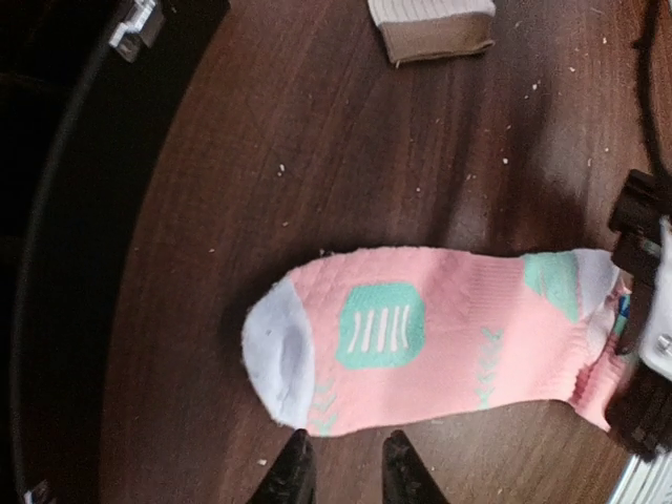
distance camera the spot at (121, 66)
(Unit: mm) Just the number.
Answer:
107
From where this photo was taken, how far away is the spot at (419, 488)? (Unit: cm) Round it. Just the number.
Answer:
6
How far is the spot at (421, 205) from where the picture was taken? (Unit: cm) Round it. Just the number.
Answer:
18
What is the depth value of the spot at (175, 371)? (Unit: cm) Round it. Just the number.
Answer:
17
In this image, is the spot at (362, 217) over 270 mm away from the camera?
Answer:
No.
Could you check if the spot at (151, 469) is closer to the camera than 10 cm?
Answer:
No.
